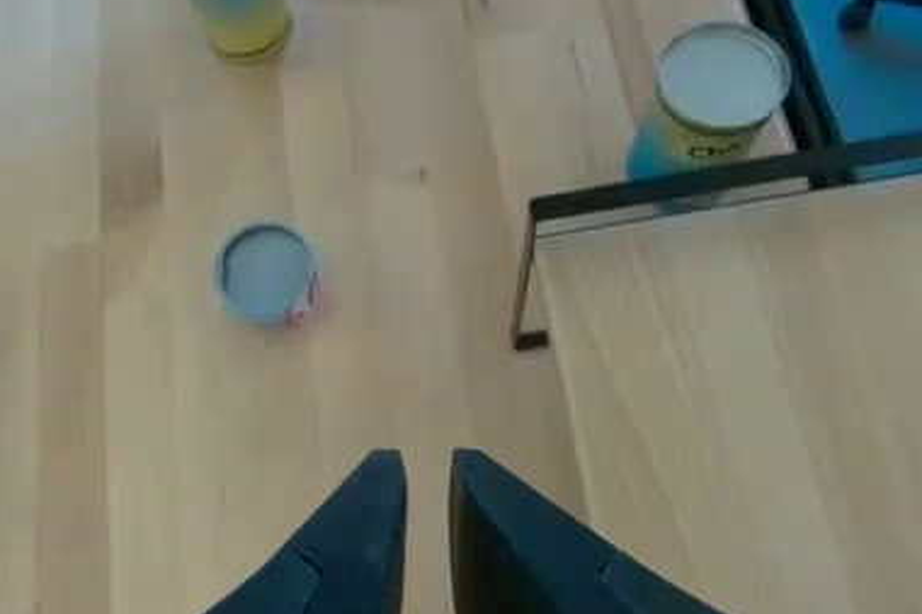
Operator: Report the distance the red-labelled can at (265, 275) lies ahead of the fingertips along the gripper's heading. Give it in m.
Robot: 0.395 m more.
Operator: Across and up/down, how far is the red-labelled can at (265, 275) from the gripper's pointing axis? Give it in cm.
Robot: The gripper should go 6.5 cm left and 7.4 cm down.
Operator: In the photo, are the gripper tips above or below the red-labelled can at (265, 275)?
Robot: In the photo, the gripper tips are below the red-labelled can at (265, 275).
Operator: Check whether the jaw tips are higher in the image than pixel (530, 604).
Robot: Yes.
